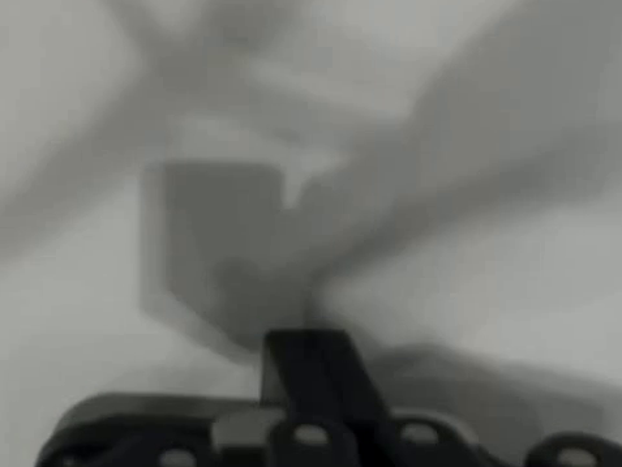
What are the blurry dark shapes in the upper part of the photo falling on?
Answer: A pale, plain surface
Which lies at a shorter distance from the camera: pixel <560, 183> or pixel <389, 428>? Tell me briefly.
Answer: Should be pixel <389, 428>.
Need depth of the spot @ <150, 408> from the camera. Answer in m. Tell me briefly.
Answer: 0.182 metres from the camera.
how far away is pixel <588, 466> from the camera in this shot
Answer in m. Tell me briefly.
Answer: I'd estimate 0.125 metres.
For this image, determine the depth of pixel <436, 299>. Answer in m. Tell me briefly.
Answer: About 0.177 metres from the camera.
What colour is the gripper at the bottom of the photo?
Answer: The gripper is mostly black.
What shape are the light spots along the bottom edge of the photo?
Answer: Round or oval
